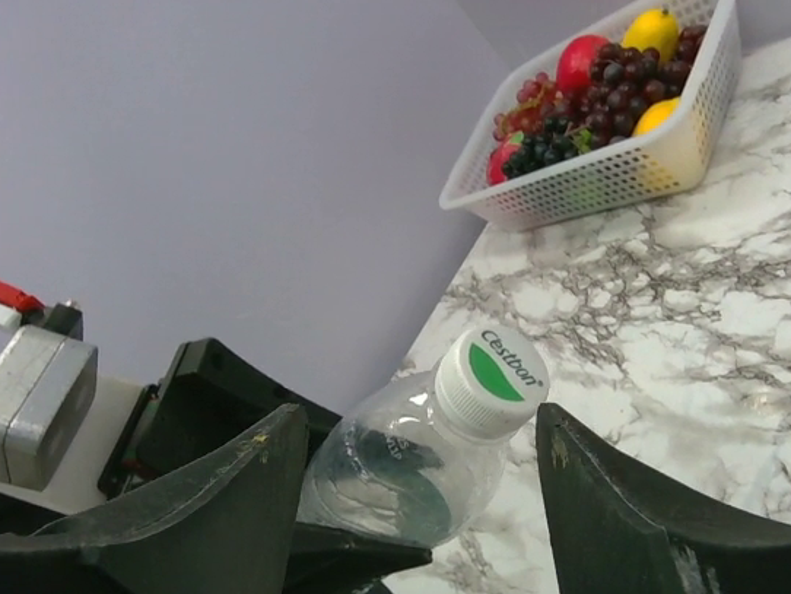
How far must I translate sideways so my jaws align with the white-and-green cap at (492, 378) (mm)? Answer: Estimate: 20 millimetres right.
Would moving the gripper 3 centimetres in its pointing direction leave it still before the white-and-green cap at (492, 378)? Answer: No
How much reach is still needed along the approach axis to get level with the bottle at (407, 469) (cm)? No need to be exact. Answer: About 1 centimetre along the axis.
